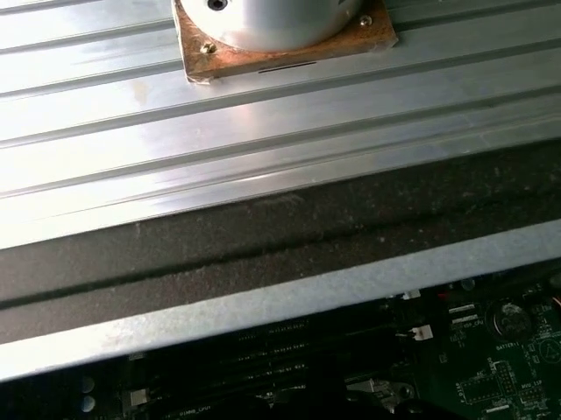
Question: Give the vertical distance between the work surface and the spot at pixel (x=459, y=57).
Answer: ~0.000 m

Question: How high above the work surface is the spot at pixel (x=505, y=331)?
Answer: ~0.025 m

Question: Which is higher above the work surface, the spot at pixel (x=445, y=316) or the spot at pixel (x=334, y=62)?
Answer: the spot at pixel (x=445, y=316)

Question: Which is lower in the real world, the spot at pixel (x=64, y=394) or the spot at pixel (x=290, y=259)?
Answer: the spot at pixel (x=64, y=394)

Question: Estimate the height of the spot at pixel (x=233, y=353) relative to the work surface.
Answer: ~0.026 m

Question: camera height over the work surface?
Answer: ~0.224 m

